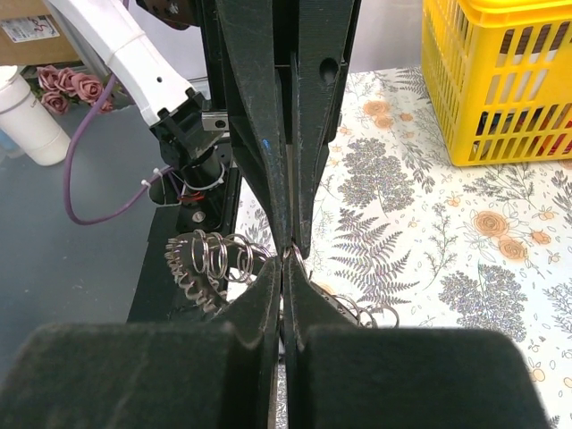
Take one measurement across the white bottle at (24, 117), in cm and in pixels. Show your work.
Physical span ≈ 7.2 cm
Edge pixels: (6, 132), (41, 105)
Span in pixels = sqrt((41 - 6)^2 + (132 - 105)^2) = 44 px
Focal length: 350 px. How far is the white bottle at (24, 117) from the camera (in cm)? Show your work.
Depth = focal length * physical span / span in pixels = 350 * 7.2 / 44 = 57.3 cm
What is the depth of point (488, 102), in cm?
39.7
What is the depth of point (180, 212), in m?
0.529
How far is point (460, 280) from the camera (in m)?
0.402
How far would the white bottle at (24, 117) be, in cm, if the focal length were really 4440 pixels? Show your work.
Depth = focal length * physical span / span in pixels = 4440 * 7.2 / 44 = 726.5 cm
